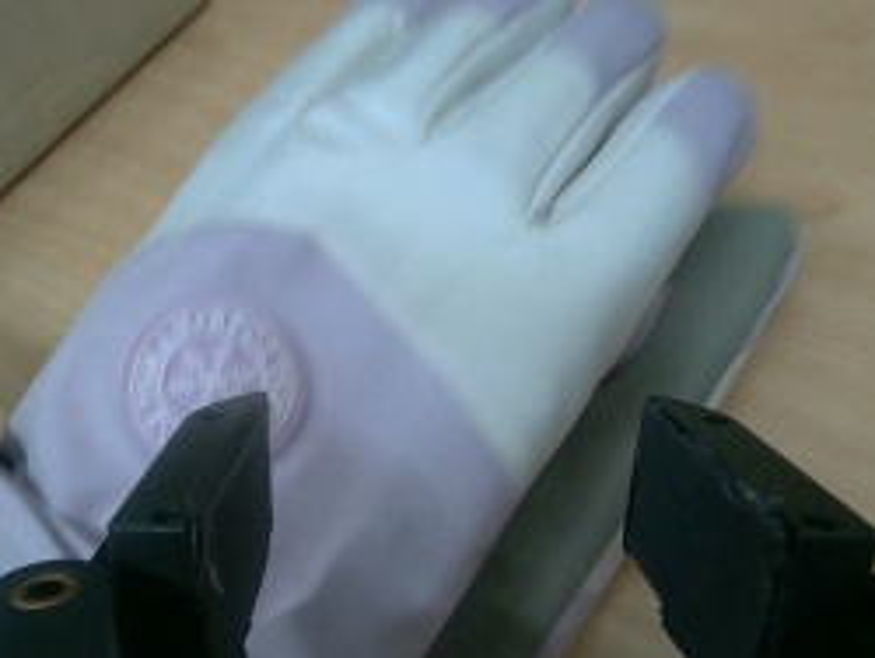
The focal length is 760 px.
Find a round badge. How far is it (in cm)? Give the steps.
Position in the image: (215, 355)
Endpoints: (127, 376), (299, 376)
Size in pixels = 299 - 127 = 172 px
Real size ≈ 2.8 cm
Distance from the camera = focal length * real size / size in pixels = 760 * 2.8 / 172 = 12.4 cm
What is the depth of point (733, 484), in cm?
7.6
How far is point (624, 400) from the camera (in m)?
0.165
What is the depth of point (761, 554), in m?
0.071
